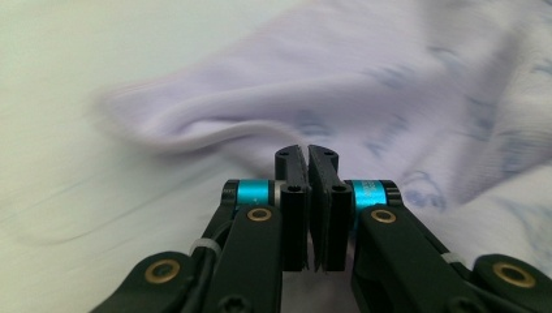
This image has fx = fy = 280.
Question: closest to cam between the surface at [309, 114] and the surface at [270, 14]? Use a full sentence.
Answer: Looking at the surface at [309, 114] and the surface at [270, 14], the camera sits closer to the surface at [309, 114].

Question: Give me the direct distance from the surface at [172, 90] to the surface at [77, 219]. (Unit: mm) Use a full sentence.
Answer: In the real scene, the surface at [172, 90] and the surface at [77, 219] are separated by 75 millimetres, point to point.

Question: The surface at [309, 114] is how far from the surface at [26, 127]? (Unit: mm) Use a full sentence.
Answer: The vector from the surface at [26, 127] to the surface at [309, 114] has a length of 138 millimetres.

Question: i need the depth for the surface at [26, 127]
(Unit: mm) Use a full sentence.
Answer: The distance from the camera to the surface at [26, 127] comes out to 138 millimetres.

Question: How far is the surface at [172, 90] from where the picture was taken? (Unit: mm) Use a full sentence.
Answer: The z-distance from the camera to the surface at [172, 90] is 149 millimetres.

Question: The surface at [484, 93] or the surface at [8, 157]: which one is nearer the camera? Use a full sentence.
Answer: From the camera's viewpoint, the closer of the surface at [484, 93] and the surface at [8, 157] is the surface at [8, 157].

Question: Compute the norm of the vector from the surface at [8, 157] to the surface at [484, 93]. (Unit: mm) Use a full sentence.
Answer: Taking depth into account, the surface at [8, 157] and the surface at [484, 93] are 240 millimetres apart.

